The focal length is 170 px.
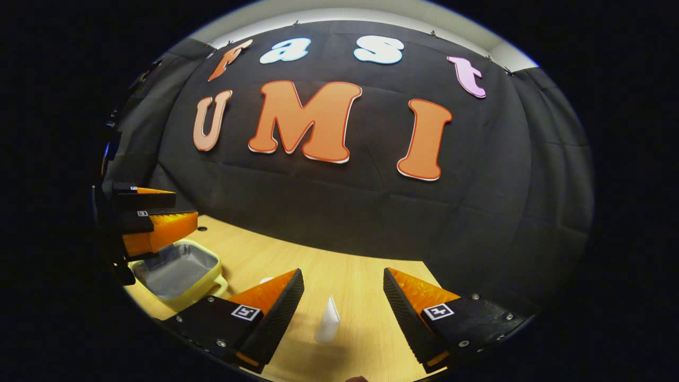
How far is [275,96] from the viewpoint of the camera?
1.573 ft

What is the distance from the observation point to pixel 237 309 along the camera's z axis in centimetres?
6.1

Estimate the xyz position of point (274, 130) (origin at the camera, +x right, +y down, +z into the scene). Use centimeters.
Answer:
(-22.8, -25.3, 51.0)

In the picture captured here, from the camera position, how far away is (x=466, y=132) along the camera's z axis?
0.449m

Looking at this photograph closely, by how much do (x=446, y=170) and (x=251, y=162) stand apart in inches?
27.02

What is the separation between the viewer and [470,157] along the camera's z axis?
0.468m

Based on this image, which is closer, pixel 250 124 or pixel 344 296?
pixel 344 296

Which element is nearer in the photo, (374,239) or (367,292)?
(367,292)

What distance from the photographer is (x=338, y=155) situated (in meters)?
0.512

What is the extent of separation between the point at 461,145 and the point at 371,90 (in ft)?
1.227

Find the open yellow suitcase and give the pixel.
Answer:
[177, 273]

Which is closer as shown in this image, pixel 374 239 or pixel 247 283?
pixel 247 283

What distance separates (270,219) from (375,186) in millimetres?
415

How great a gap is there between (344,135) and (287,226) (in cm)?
42.3

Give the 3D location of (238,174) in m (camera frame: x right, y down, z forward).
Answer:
(-0.396, -0.092, 0.566)

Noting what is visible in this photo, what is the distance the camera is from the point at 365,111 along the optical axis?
1.561 feet

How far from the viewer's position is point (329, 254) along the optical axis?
62.4 cm

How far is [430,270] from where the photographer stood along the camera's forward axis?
0.608 meters

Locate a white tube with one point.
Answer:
(328, 322)
